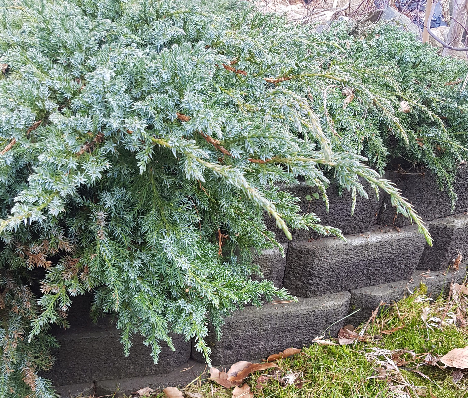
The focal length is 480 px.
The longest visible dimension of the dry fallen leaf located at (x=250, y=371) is 8.4 cm.
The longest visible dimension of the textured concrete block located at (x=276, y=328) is 28.2 cm.
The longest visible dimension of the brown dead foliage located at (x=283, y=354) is 6.3 cm.
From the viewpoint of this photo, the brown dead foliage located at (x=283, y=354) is 83.5 cm away.
